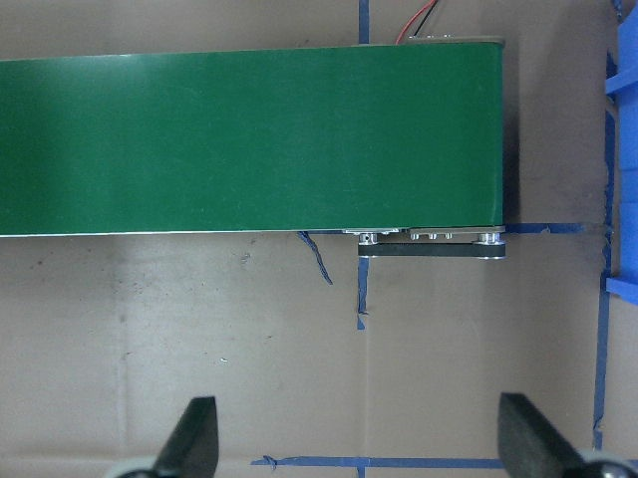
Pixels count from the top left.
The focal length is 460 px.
The depth of pixel (493, 199) is 0.386 m.
Comparing pixel (408, 411) and pixel (183, 211), the more distant object is pixel (408, 411).
Between pixel (145, 409) and pixel (183, 211), the distance is 0.227 m.
The estimated depth of pixel (102, 366) from the camera is 0.477 m.
A straight line from pixel (493, 199) to pixel (408, 411) would be 0.231 m long.
Pixel (145, 409) has a depth from the camera of 0.479 m.
